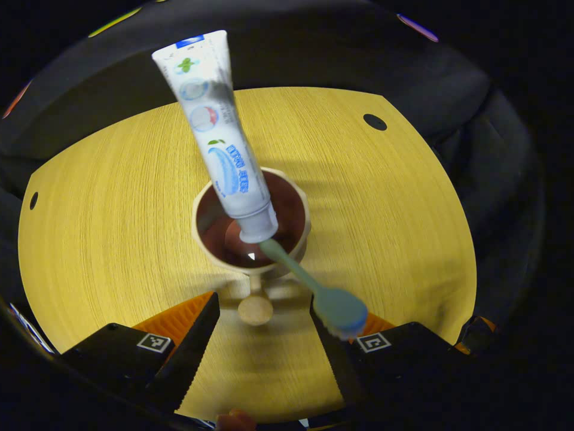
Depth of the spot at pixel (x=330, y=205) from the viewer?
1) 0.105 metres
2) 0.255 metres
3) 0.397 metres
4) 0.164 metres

2

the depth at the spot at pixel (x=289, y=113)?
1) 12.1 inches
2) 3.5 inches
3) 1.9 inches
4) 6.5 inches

1

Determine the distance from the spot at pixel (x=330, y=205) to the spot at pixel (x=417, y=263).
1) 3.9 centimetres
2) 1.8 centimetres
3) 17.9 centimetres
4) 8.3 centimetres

3

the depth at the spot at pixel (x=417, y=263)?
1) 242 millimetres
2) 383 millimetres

1

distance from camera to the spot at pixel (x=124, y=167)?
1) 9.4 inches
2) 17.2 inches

1

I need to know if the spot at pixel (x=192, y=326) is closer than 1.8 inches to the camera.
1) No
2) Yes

1

